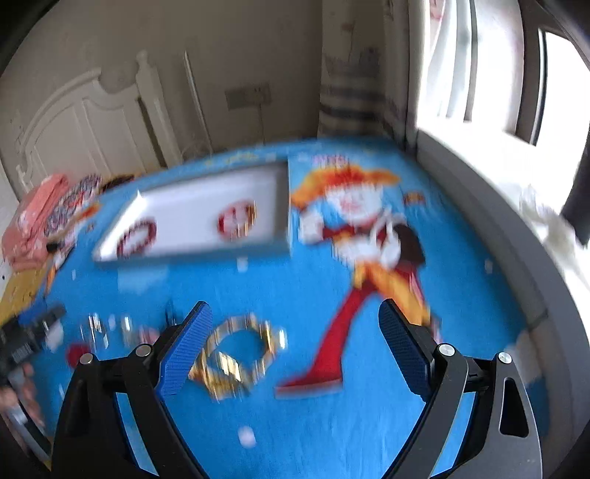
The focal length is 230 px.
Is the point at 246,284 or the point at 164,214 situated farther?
the point at 164,214

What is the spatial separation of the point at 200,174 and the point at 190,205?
56 millimetres

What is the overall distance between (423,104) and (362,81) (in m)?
0.257

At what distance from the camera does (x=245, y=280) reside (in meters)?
0.221

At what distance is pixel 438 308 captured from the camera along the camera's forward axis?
17.2 cm

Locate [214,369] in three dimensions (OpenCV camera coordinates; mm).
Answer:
(-67, 103, 157)

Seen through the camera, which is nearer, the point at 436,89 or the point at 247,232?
the point at 247,232

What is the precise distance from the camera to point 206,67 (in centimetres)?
63.4

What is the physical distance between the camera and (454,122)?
0.353 meters

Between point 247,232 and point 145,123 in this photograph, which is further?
point 145,123

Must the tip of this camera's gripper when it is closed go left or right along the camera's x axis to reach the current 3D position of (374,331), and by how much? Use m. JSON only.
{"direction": "right", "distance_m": 0.063}

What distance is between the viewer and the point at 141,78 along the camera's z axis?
55.1 cm

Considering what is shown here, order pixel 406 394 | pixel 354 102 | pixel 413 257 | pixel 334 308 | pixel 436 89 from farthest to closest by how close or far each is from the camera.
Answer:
pixel 354 102, pixel 436 89, pixel 413 257, pixel 334 308, pixel 406 394

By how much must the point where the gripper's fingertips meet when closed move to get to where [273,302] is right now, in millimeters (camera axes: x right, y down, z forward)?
(-22, 17, 71)

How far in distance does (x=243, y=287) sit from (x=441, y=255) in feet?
0.694

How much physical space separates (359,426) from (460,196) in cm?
30.1

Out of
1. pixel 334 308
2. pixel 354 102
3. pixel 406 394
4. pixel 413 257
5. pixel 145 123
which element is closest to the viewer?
pixel 406 394

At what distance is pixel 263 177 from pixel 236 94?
0.653 m

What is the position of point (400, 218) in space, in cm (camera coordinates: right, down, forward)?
(12.7, -3.1, 25.8)

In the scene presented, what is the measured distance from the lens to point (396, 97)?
0.346 m

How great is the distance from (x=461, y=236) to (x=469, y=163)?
0.099 m

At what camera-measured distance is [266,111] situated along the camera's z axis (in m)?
0.799

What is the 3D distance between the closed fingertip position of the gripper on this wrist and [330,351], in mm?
65

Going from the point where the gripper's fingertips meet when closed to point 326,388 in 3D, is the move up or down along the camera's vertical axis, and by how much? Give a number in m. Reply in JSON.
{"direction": "down", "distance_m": 0.071}

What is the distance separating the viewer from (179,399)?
0.139 meters

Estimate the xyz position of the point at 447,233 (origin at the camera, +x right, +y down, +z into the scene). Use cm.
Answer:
(18.4, -1.3, 23.2)

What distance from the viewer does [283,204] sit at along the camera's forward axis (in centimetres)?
29.1
